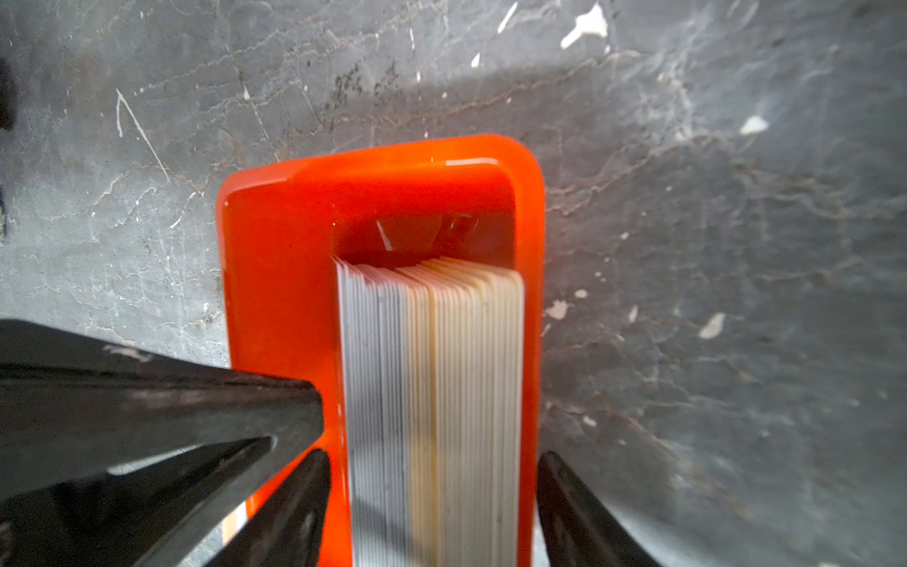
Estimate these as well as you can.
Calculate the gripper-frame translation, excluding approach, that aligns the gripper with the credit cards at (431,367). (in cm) Right by 0.0 cm; up by 4.2 cm.
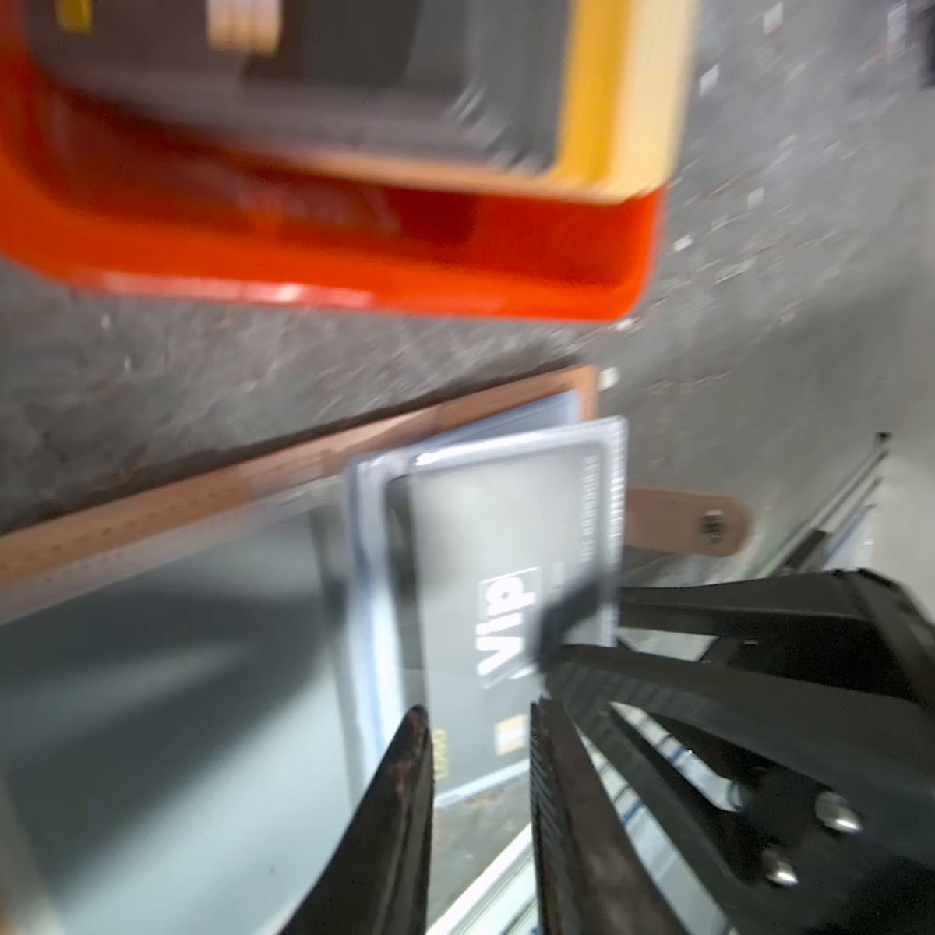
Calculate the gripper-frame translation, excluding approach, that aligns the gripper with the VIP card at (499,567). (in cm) Right by 0.5 cm; up by 0.6 cm.
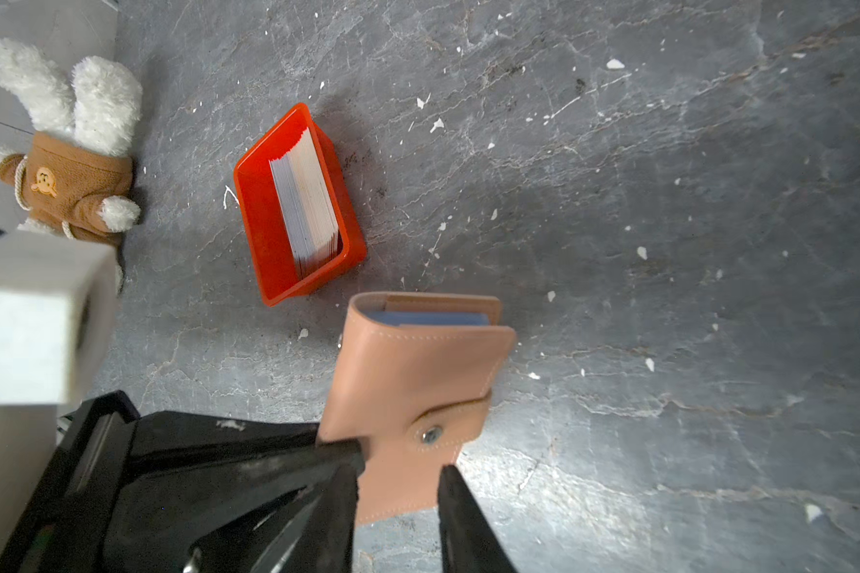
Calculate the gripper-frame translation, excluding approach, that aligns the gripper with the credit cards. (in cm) Left by 6.6 cm; up by 3.3 cm.
